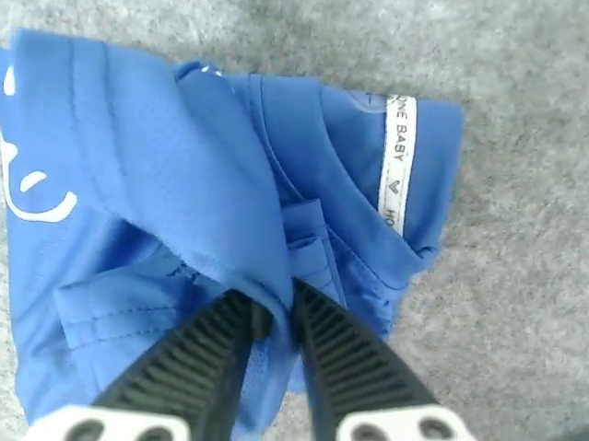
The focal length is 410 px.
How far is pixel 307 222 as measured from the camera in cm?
14.8

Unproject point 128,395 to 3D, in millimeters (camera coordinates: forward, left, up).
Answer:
(82, 32, -34)

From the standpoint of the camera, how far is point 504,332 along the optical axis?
19.2cm

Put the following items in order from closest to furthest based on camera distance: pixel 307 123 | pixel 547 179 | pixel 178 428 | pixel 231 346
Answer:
pixel 178 428 < pixel 231 346 < pixel 307 123 < pixel 547 179

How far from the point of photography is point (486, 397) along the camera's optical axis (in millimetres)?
205

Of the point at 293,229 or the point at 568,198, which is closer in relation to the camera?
the point at 293,229

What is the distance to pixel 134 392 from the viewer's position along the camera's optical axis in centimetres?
8.3

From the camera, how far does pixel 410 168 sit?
0.153 metres

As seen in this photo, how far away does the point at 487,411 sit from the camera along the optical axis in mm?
208

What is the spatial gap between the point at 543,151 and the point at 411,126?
0.197ft

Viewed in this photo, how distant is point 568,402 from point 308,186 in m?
0.177

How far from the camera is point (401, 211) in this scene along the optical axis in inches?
6.22

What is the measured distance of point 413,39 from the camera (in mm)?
153

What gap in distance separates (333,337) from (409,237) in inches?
2.77

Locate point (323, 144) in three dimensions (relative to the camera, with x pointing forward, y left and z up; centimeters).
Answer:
(14.8, -1.1, 2.7)

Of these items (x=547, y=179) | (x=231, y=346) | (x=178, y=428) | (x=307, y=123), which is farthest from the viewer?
(x=547, y=179)

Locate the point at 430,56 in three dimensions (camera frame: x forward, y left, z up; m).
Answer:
(0.155, -0.051, 0.061)

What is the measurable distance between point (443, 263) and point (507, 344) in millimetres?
54

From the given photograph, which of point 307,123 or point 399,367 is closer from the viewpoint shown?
point 399,367

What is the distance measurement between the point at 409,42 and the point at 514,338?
14.1 cm

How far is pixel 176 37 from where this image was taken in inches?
6.08

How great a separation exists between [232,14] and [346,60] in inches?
1.74

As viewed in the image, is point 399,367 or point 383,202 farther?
point 383,202
